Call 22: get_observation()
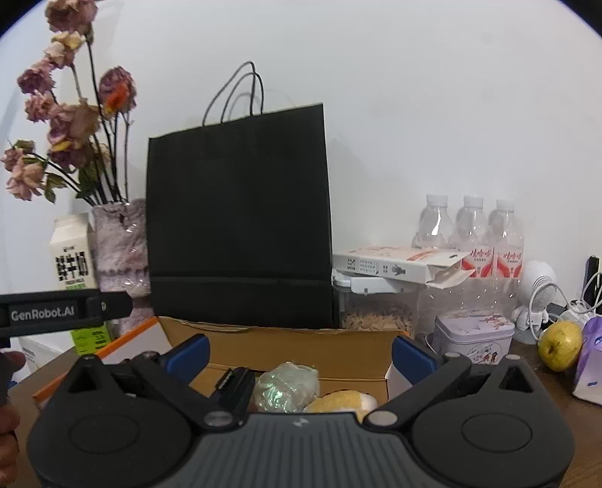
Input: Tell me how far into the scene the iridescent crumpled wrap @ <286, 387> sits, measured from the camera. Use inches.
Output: 9.1 inches
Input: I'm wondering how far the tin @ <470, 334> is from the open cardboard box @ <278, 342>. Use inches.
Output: 9.3 inches
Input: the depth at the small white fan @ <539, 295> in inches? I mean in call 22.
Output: 12.8 inches
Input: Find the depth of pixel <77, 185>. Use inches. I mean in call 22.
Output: 13.1 inches
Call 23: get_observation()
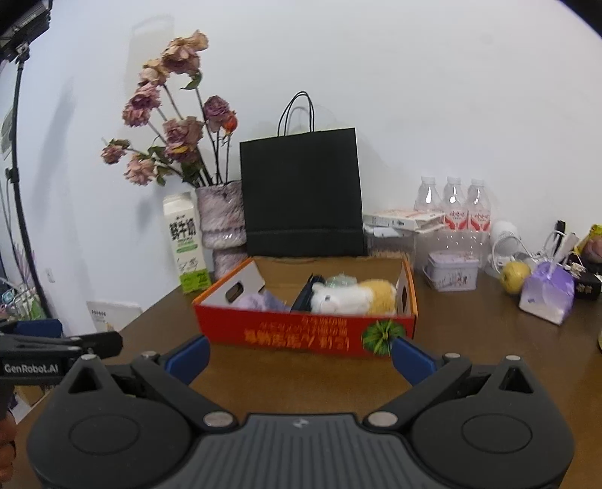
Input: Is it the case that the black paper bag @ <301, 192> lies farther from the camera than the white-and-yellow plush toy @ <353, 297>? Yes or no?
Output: yes
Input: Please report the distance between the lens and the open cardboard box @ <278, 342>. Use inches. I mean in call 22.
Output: 13.0 inches
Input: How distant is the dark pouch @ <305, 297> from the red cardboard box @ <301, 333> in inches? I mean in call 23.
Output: 2.3 inches
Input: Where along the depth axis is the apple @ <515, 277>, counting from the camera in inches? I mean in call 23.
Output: 17.2 inches
